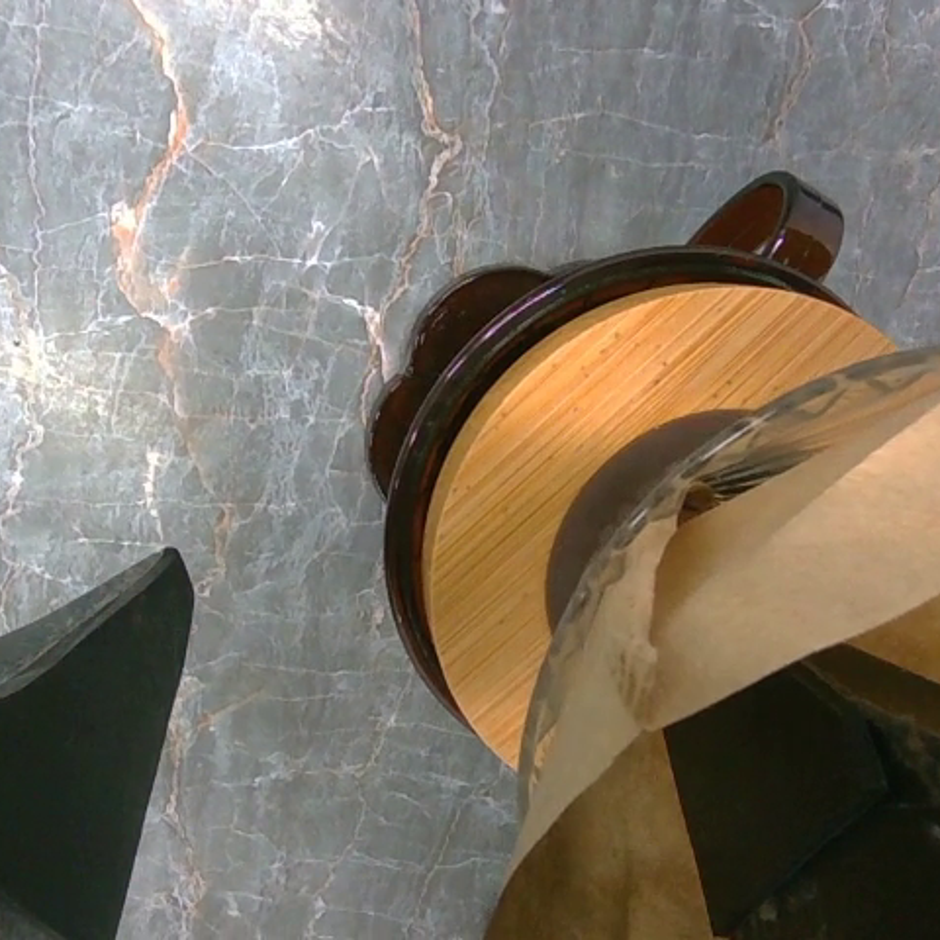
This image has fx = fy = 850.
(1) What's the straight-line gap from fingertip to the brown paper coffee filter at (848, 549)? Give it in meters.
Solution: 0.082
